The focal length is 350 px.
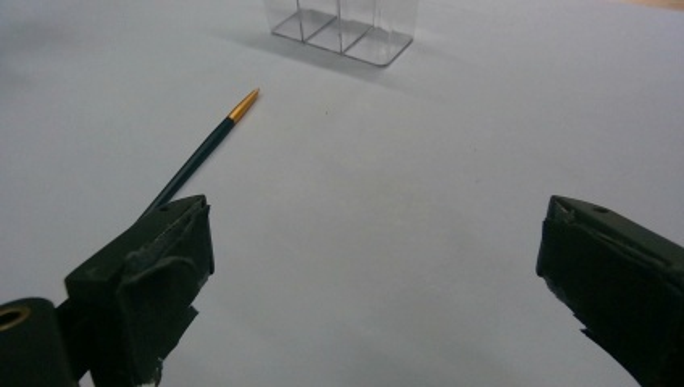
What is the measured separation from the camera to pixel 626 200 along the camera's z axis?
7.95 inches

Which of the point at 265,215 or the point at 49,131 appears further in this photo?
the point at 49,131

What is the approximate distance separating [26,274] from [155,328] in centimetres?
18.1

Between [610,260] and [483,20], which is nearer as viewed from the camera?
[610,260]

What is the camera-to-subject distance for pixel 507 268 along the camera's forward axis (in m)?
0.180

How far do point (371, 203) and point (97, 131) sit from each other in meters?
0.211

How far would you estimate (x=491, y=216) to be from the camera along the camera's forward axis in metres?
0.199

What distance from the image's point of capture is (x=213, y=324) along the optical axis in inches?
6.62

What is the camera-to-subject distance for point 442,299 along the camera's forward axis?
0.562 ft

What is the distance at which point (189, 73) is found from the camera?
0.300 m

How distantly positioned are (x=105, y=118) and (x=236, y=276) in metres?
0.182

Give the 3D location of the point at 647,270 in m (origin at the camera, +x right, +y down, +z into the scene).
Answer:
(0.055, 0.014, 0.063)

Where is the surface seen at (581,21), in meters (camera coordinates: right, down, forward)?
(0.224, -0.160, 0.325)

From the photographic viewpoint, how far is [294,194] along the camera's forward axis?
8.46 inches

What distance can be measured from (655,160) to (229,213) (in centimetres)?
26.7

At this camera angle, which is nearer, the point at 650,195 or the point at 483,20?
the point at 650,195

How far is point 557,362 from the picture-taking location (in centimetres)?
15.2
